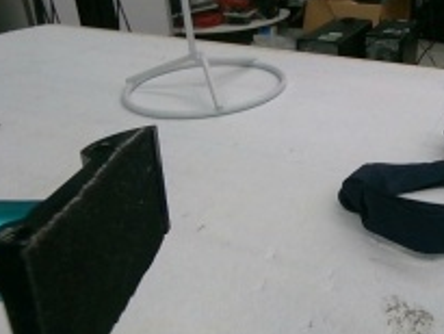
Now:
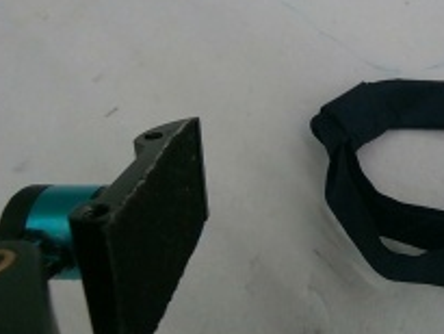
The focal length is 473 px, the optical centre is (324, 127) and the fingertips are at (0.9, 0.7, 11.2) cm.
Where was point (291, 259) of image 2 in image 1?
[358, 266]
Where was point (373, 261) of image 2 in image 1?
[416, 246]
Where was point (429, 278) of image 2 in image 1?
out of view
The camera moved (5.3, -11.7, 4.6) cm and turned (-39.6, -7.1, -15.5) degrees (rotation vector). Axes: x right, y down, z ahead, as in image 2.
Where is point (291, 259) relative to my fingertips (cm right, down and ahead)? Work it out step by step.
Same point in image 1: (358, 266)
Lens distortion: small
With the camera's turn undone = (358, 266) rotated by (39.6, 7.1, 15.5) degrees = (428, -59)
Disparity in y = -59 - 259 = -318 px
Pixels from centre = -59 - 127 = -186 px
Depth = (focal length * move down - pixels from centre * move ahead) / disparity = (473 * (-11.7) - (-186) * 4.6) / (-318) = (-5534.1 - (-855.6)) / (-318) = -4678.5 / (-318) = 14.7 cm
Right of the camera = (x - centre x) * depth / focal length = (291 - 324) * 14.7 / 473 = -1.0 cm
Down from the camera = (y - centre y) * depth / focal length = (259 - 127) * 14.7 / 473 = 4.1 cm
From the fingertips = (right, down, depth) - fingertips = (-1.0, 4.1, 14.7) - (0.9, 0.7, 11.2) = (-1.9, 3.4, 3.5) cm
Between the fingers? no
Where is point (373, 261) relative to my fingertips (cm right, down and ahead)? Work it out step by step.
Same point in image 1: (416, 246)
Lens distortion: small
With the camera's turn undone = (416, 246) rotated by (39.6, 7.1, 15.5) degrees = (497, -63)
Disparity in y = -63 - 261 = -324 px
Pixels from centre = -63 - 127 = -190 px
Depth = (focal length * move down - pixels from centre * move ahead) / disparity = (473 * (-11.7) - (-190) * 4.6) / (-324) = (-5534.1 - (-874)) / (-324) = -4660.1 / (-324) = 14.4 cm
Right of the camera = (x - centre x) * depth / focal length = (373 - 324) * 14.4 / 473 = 1.5 cm
Down from the camera = (y - centre y) * depth / focal length = (261 - 127) * 14.4 / 473 = 4.1 cm
From the fingertips = (right, down, depth) - fingertips = (1.5, 4.1, 14.4) - (0.9, 0.7, 11.2) = (0.6, 3.4, 3.2) cm
Between the fingers? no
